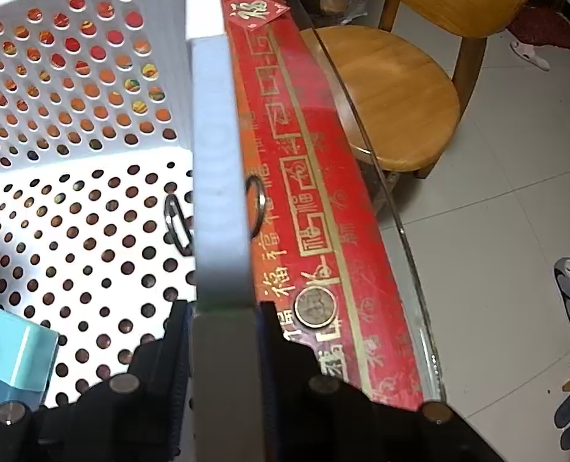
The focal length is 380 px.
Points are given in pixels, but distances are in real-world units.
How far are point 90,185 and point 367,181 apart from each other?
7.07 inches

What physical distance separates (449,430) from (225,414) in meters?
0.051

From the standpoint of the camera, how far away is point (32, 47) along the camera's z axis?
167 millimetres

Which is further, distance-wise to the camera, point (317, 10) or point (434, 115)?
point (317, 10)

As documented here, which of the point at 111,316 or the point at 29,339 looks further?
the point at 111,316

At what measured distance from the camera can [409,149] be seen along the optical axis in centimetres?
69.7

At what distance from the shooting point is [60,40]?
17.0 centimetres

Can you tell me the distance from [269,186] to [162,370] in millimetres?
151

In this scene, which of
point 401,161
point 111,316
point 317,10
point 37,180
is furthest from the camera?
point 317,10

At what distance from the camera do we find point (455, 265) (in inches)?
40.22

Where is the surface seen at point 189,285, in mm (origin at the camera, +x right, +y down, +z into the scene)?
(-52, 30, 200)

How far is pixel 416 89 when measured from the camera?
0.764 meters

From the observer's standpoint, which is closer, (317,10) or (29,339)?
(29,339)

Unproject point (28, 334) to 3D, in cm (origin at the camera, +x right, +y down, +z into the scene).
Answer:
(-13.4, 5.8, 16.1)

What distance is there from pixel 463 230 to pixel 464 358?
38.2 centimetres

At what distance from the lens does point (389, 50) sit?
0.816 m

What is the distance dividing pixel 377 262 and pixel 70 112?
0.217 metres

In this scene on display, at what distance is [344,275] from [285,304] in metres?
0.036

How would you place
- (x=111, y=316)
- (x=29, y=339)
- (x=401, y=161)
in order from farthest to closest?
1. (x=401, y=161)
2. (x=111, y=316)
3. (x=29, y=339)

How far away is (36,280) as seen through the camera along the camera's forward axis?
0.195 metres

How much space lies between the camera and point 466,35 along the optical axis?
0.697 metres

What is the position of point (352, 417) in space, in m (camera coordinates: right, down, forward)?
(0.016, 0.041, 0.074)

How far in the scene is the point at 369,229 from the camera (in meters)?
0.215
